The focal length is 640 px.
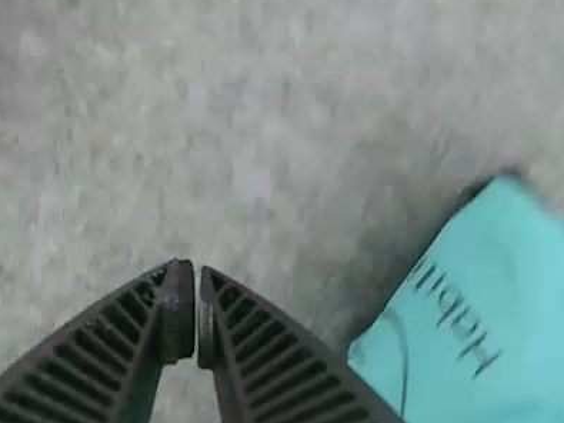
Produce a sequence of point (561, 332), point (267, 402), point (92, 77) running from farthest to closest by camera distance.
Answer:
1. point (561, 332)
2. point (92, 77)
3. point (267, 402)

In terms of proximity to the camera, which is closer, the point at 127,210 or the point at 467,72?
the point at 127,210

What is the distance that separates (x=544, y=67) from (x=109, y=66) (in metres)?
0.249

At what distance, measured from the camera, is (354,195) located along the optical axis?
338mm

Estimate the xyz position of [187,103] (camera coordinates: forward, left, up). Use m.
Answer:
(0.313, 0.046, 0.053)

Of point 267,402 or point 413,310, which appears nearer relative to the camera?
point 267,402

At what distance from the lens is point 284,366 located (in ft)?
0.346

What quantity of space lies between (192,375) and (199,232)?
0.067 metres

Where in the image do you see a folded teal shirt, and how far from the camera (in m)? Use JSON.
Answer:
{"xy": [524, 367], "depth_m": 0.329}

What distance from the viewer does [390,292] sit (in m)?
0.341

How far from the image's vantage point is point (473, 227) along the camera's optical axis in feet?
1.057

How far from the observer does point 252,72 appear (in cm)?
32.5

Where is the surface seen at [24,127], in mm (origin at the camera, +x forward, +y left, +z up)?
(288, 118, 38)

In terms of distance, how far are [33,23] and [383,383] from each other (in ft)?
0.756

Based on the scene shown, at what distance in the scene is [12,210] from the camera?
284mm

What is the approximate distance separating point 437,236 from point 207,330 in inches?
8.60

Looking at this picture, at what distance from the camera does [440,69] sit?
36.0 centimetres

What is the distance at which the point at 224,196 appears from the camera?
316 mm
